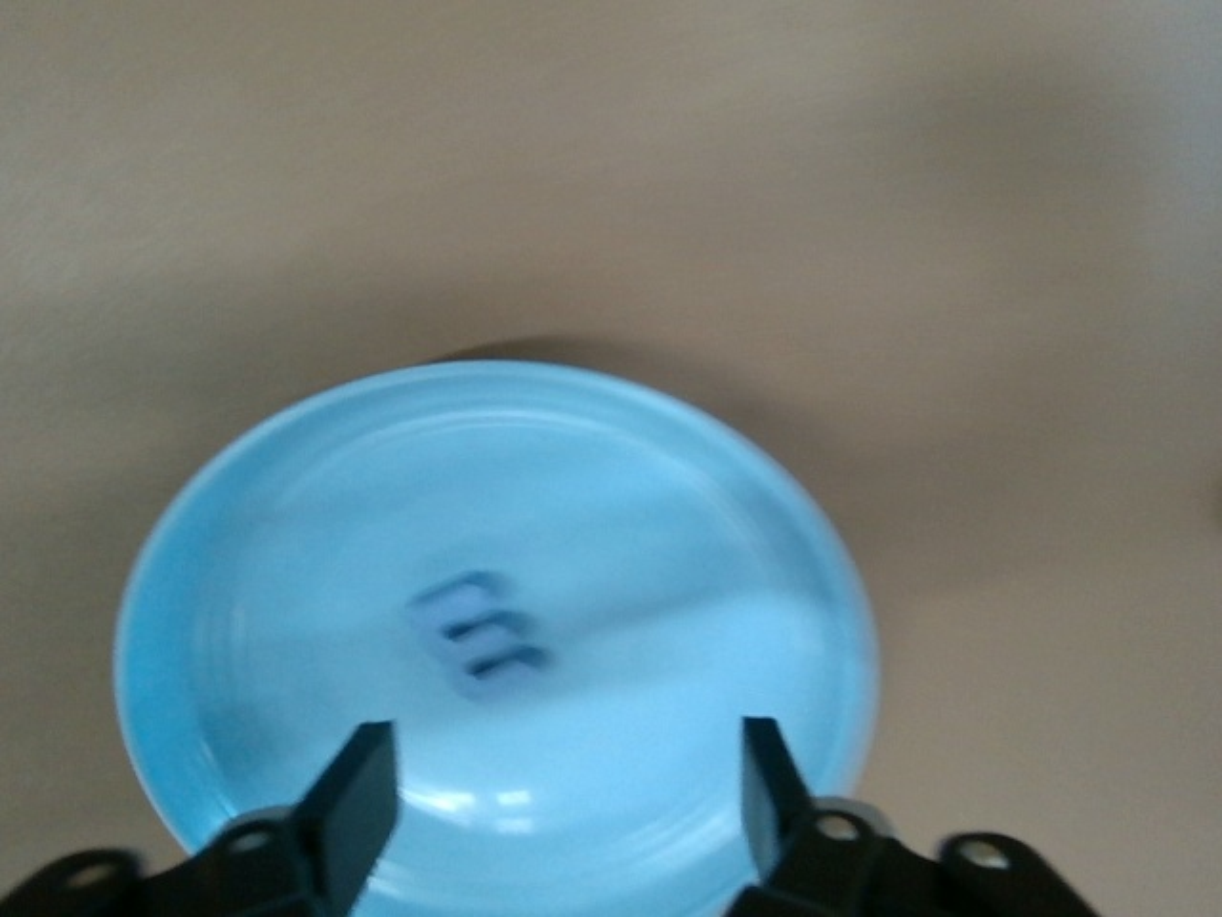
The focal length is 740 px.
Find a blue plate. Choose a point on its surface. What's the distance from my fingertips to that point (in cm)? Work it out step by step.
Where the fingertips would meet: at (570, 746), depth: about 16.4 cm
Blue plate: at (531, 564), depth: about 20.8 cm
Ahead = object depth - fingertip depth = 20.8 - 16.4 = 4.4 cm
Right of the fingertips: about -1.4 cm
Down from the fingertips: about -3.5 cm
Straight-line distance = sqrt(ahead^2 + right^2 + down^2) = sqrt(4.4^2 + (-1.4)^2 + (-3.5)^2) = 5.8 cm
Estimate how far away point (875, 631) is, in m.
0.228
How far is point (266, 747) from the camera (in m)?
0.218
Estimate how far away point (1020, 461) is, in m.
0.211
